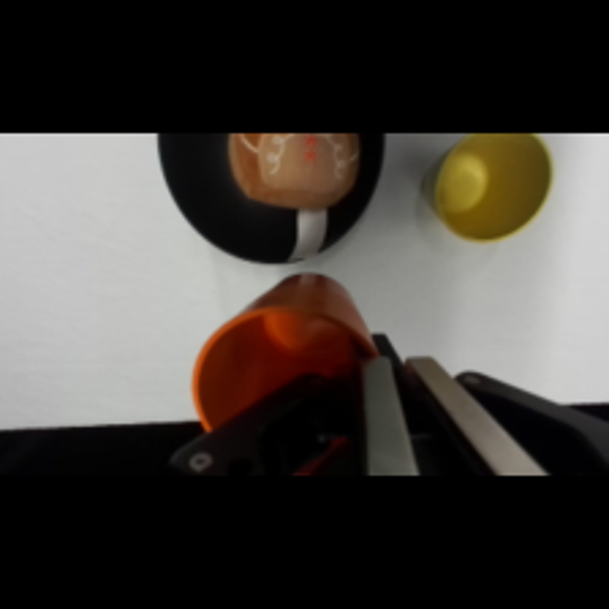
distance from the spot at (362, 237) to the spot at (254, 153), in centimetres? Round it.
Just about 14 centimetres.
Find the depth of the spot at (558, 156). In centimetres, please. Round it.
Looks like 29 centimetres.
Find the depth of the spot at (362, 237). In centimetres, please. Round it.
Depth: 33 centimetres.
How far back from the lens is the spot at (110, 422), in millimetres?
Its depth is about 430 millimetres.
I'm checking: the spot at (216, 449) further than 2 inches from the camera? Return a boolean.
True
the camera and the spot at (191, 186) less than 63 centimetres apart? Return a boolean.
True
